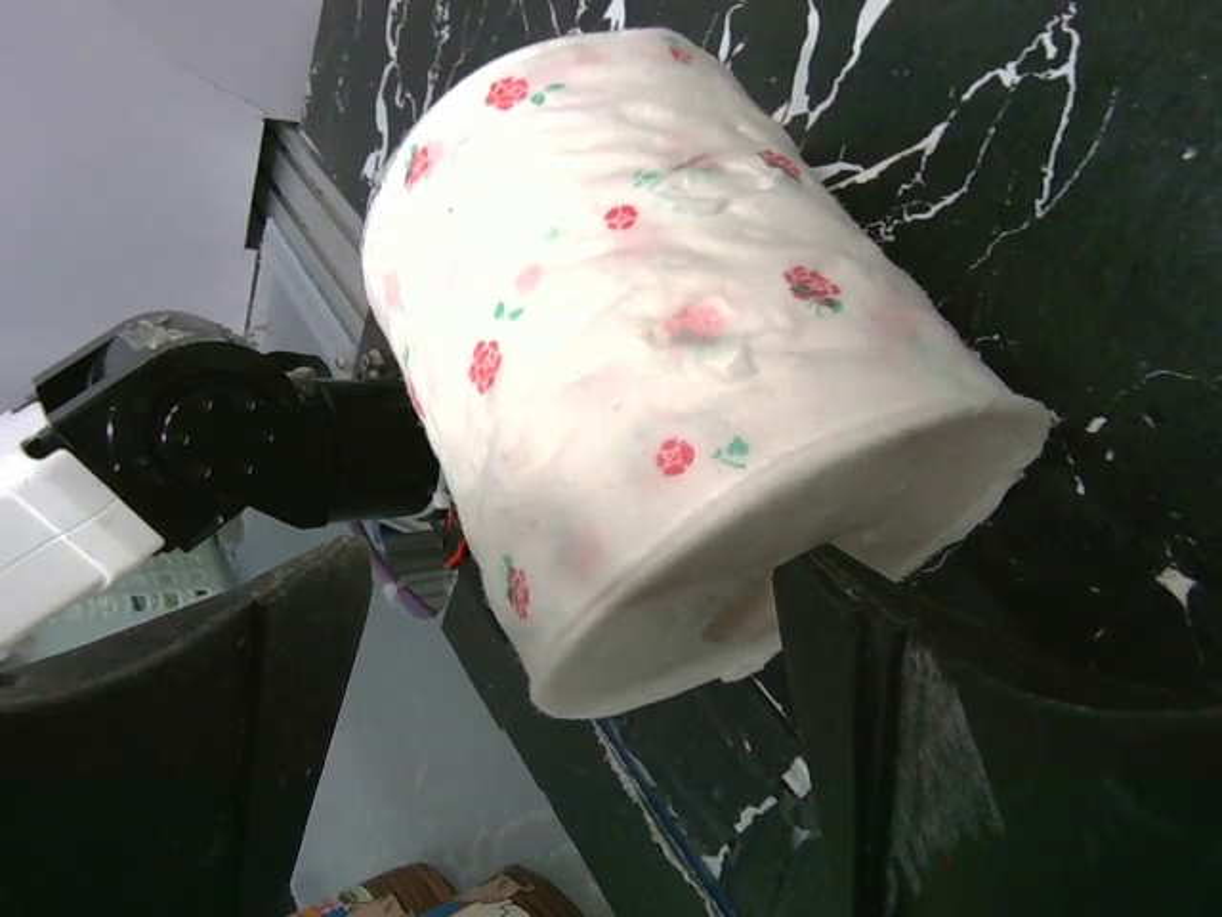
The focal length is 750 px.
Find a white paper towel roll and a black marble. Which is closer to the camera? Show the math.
White paper towel roll: pixel (680, 383), depth ≈ 11.1 cm
Black marble: pixel (1024, 148), depth ≈ 16.0 cm
Depths: 11.1 < 16.0
Answer: white paper towel roll
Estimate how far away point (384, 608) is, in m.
0.421
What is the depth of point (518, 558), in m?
0.121
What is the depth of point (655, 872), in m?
0.261
